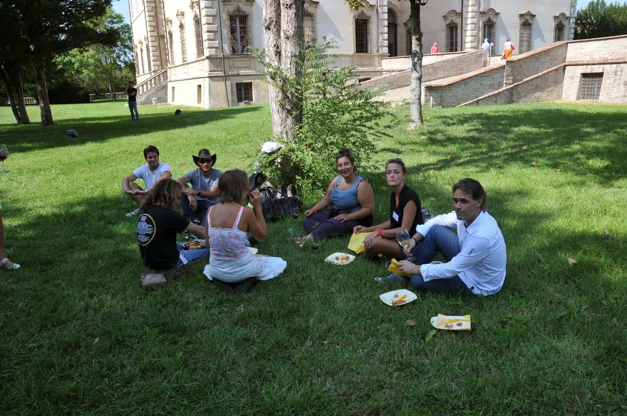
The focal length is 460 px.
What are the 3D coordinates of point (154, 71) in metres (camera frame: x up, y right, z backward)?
(11.57, -13.44, -39.31)

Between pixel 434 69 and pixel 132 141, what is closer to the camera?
pixel 132 141

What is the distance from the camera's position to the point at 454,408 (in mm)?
2998

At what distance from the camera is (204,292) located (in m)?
4.64

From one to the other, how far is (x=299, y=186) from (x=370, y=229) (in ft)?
8.96

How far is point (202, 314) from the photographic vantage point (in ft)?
13.8

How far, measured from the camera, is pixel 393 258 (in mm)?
5129

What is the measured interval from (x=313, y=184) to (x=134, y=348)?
4837mm

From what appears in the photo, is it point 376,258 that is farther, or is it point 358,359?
point 376,258

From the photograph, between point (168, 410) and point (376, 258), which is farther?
point (376, 258)

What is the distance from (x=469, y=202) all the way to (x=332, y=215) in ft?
8.79

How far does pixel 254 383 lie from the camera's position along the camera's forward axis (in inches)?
129

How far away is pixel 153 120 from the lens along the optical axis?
73.3 feet

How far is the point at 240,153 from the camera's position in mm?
12055

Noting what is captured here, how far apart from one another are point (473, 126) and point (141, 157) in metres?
9.97

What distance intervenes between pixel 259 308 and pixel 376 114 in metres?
4.63

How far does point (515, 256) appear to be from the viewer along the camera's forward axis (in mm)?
5164

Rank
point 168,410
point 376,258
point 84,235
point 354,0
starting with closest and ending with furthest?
point 168,410 → point 376,258 → point 84,235 → point 354,0

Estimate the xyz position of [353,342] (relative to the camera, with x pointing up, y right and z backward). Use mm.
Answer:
(-1081, 320, -3719)

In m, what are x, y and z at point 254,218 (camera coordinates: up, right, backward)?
(-0.10, -0.58, -4.56)

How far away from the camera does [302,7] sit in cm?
820

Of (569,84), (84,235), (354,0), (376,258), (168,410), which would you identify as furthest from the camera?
(569,84)

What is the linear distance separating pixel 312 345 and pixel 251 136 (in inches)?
459
